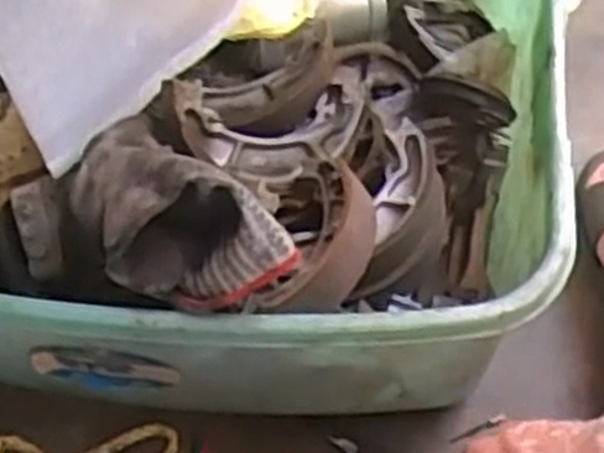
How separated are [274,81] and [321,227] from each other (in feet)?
0.33

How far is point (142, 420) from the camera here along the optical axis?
1.947ft

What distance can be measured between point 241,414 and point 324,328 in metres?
0.16

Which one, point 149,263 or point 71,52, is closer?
point 149,263

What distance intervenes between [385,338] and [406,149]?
12.6cm

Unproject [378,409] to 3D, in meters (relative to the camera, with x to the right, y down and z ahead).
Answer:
(0.045, 0.106, 0.568)

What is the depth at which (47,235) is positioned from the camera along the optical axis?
541mm

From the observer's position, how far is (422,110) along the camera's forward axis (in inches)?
24.37

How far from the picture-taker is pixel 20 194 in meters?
0.54

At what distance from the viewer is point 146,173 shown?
0.45m

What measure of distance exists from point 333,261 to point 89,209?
0.12 metres

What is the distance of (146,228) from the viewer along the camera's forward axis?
457mm

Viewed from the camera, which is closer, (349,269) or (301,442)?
(349,269)

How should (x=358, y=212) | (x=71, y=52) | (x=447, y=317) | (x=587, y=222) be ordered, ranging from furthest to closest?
(x=587, y=222)
(x=71, y=52)
(x=358, y=212)
(x=447, y=317)

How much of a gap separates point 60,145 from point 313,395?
196mm

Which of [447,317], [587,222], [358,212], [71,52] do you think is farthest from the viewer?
[587,222]

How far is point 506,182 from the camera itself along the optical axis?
0.60m

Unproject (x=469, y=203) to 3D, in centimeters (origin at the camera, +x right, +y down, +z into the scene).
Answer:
(10.7, -1.5, 61.3)

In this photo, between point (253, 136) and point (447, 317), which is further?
point (253, 136)

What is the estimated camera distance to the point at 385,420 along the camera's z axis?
58.7 centimetres

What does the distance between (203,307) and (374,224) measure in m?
0.10

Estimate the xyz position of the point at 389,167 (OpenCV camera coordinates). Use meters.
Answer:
(0.048, -0.032, 0.529)

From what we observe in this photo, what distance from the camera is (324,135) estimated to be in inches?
21.67
